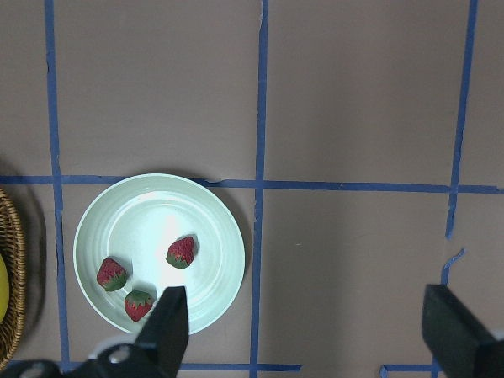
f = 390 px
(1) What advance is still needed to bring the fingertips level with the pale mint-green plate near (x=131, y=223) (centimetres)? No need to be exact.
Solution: around 29 cm
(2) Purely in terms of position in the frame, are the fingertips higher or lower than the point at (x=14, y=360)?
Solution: higher
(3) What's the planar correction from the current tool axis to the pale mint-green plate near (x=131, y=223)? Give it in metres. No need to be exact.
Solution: left by 0.19 m and down by 0.05 m
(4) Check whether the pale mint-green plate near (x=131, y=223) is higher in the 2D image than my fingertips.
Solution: yes
